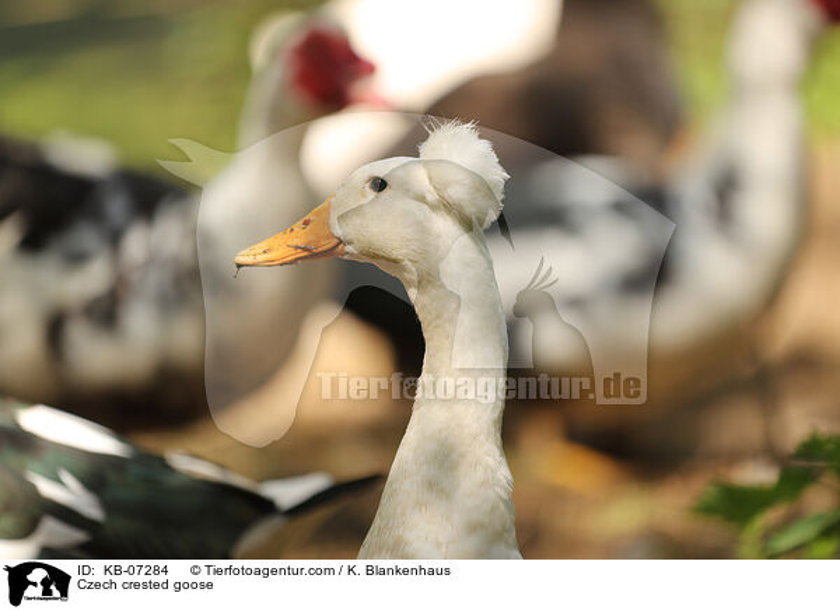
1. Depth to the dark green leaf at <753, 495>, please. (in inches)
35.2
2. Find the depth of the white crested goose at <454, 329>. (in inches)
35.6
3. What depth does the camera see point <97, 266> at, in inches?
44.1
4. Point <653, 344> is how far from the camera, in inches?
42.8
